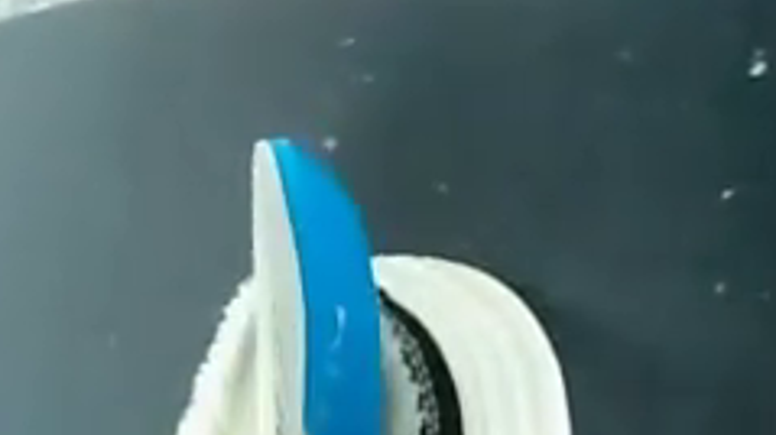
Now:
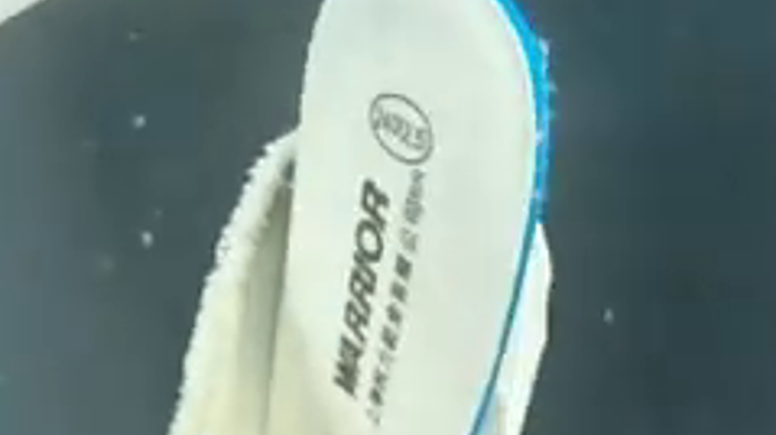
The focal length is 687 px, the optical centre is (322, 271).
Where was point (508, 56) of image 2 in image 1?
moved
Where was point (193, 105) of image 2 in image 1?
[399, 147]
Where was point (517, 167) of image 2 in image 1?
moved
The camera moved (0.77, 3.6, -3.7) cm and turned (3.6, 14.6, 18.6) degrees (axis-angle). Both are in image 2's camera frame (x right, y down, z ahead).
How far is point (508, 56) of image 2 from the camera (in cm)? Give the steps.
Match in image 1: it moved, so can't triangulate
Depth ≈ 9.5 cm
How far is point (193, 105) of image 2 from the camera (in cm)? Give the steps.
Match in image 1: (399, 147)
Lens distortion: small
With the camera's turn undone = (399, 147) rotated by (-3.6, -14.6, -18.6) degrees = (189, 200)
Disparity in y = 200 - 105 = 95 px
Pixels from centre = 200 - 271 = -71 px
Depth = (focal length · move down - pixels from centre · move ahead) / disparity = (687 · 3.6 - (-71) · (-3.7)) / 95 = (2473.2 - 262.7) / 95 = 2210.5 / 95 = 23.3 cm
